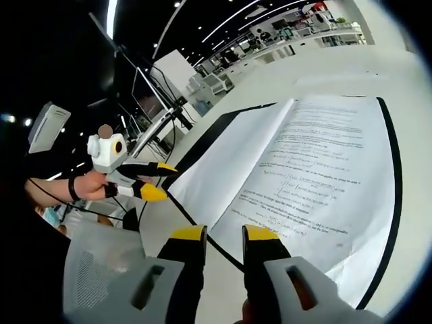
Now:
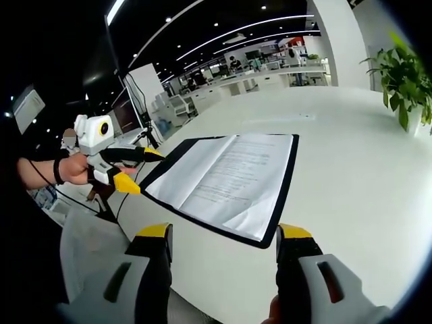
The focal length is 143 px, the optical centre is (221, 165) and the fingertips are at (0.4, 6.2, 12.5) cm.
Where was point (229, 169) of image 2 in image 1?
[299, 156]
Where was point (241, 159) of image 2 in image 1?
[317, 137]
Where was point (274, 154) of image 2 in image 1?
[367, 128]
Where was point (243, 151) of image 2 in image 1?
[314, 122]
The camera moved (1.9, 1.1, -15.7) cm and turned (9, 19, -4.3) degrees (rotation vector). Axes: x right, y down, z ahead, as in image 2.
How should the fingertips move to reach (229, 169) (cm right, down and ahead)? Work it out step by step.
Match in image 1: (299, 156)
Lens distortion: too large to triangulate
Depth ≈ 33.4 cm
Right of the camera = (x − centre x) × depth ÷ focal length = (229 − 221) × 33.4 ÷ 143 = 1.9 cm
Down from the camera = (y − centre y) × depth ÷ focal length = (169 − 165) × 33.4 ÷ 143 = 0.9 cm
Offset = (right, down, depth) − fingertips = (1.9, 0.9, 33.4) − (0.4, 6.2, 12.5) = (1.5, -5.3, 20.9) cm
Would the fingertips close on that exact spot? no
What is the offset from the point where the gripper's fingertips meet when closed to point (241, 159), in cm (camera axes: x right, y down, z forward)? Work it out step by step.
Match in image 1: (317, 137)
Lens distortion: too large to triangulate
Depth ≈ 34.7 cm
Right of the camera ≈ 5.0 cm
Down from the camera ≈ -1.3 cm
Offset = (right, down, depth) − fingertips = (5.0, -1.3, 34.7) − (0.4, 6.2, 12.5) = (4.6, -7.5, 22.2) cm
Would the fingertips close on that exact spot? no
